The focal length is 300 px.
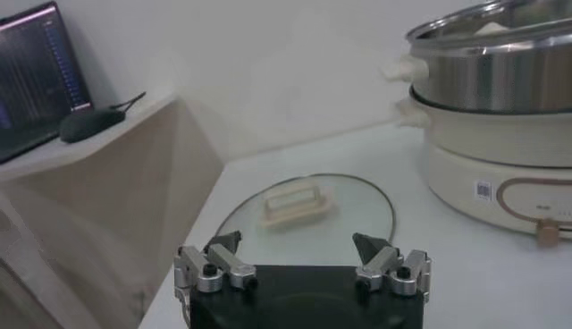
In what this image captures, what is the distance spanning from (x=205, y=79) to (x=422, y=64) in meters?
0.494

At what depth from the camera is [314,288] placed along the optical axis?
146mm

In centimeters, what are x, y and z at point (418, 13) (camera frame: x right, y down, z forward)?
(26.4, -30.5, 58.6)

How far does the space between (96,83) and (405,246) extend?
0.746 meters

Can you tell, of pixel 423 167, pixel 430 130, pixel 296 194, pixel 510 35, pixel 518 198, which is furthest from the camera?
pixel 423 167

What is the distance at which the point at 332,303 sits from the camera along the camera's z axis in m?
0.134

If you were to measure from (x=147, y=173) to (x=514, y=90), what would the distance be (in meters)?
0.798

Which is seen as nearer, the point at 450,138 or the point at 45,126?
the point at 450,138

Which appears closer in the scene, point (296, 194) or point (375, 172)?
point (296, 194)

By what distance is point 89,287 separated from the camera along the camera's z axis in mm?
1008

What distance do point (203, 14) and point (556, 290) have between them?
697 millimetres

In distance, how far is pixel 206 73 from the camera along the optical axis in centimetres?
67.0

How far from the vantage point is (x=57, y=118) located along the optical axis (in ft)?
2.187

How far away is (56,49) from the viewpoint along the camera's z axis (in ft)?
2.057

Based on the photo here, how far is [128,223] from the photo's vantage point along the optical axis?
0.875 meters

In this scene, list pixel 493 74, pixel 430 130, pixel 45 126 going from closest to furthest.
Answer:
pixel 493 74 → pixel 430 130 → pixel 45 126

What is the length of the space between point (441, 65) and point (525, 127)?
9.7 cm

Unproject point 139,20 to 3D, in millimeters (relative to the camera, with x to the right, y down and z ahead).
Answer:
(-317, -313, 626)

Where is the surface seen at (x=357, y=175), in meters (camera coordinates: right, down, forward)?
(0.126, 0.017, 0.527)

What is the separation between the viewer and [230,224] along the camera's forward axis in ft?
1.629

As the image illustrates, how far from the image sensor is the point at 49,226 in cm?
89.5

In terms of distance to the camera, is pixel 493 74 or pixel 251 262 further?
pixel 251 262

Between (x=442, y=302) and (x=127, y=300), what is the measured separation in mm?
1104
